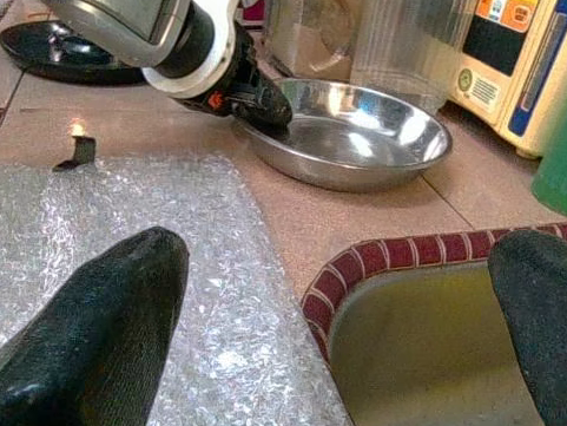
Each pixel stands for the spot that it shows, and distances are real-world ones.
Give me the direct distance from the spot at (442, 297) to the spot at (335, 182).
Around 4.0 inches.
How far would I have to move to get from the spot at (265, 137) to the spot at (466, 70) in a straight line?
~8.7 inches
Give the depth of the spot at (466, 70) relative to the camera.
Maybe 16.6 inches.
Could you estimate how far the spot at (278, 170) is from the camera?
It's about 12.7 inches away.
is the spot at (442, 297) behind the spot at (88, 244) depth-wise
Yes
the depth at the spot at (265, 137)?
Roughly 12.5 inches from the viewpoint.
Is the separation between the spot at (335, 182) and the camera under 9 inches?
No
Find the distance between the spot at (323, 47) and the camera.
Around 17.9 inches.
